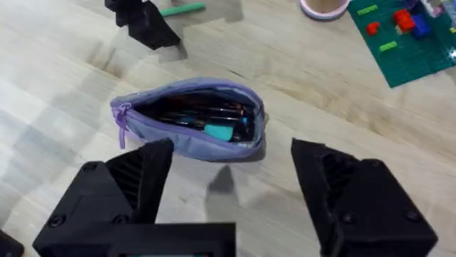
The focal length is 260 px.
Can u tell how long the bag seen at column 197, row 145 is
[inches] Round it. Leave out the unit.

7

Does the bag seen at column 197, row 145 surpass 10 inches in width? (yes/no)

no

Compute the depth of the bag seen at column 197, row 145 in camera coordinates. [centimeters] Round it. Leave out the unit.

32

